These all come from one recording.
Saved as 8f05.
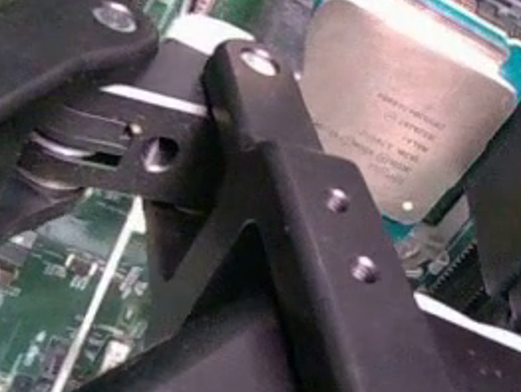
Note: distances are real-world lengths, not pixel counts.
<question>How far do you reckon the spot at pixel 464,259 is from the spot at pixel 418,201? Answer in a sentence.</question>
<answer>I'd say 32 mm.</answer>
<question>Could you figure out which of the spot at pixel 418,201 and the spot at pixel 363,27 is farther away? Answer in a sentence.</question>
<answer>The more distant is the spot at pixel 418,201.</answer>
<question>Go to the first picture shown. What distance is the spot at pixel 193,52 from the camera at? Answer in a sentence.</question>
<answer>It's about 117 mm away.</answer>
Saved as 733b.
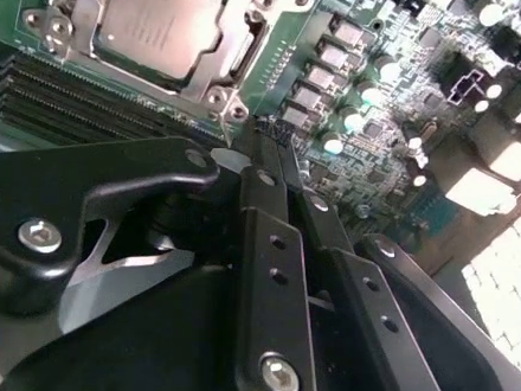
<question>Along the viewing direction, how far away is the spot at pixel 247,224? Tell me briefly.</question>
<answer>96 mm from the camera.</answer>
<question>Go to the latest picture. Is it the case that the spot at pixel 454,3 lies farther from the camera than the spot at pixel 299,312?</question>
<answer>Yes.</answer>
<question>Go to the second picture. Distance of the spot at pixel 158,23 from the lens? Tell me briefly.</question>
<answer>About 177 mm.</answer>
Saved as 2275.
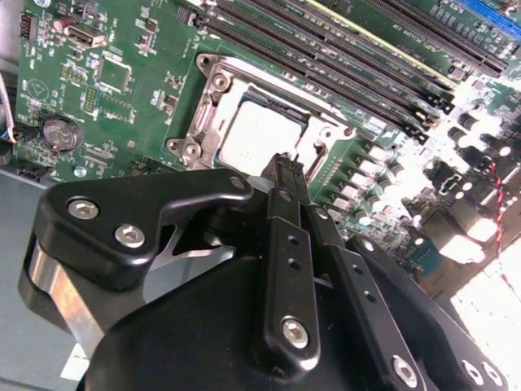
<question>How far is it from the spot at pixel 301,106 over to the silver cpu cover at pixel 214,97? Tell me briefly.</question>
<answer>51 mm or so.</answer>
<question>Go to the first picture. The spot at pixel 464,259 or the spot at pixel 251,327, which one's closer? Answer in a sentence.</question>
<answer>Pretty sure it's the spot at pixel 251,327.</answer>
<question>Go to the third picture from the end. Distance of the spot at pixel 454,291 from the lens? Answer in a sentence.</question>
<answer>The depth is 187 mm.</answer>
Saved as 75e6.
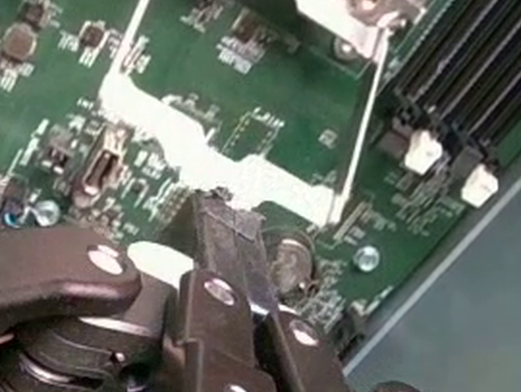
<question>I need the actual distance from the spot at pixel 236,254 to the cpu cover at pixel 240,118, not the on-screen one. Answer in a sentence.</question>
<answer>It's about 83 mm.</answer>
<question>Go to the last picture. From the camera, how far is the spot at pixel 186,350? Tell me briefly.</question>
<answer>Looks like 99 mm.</answer>
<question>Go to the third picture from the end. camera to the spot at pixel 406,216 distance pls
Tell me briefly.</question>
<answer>Roughly 247 mm from the viewpoint.</answer>
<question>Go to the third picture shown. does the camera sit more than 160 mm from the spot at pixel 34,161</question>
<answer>Yes.</answer>
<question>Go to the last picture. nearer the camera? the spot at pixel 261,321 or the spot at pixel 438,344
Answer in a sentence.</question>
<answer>That would be the spot at pixel 261,321.</answer>
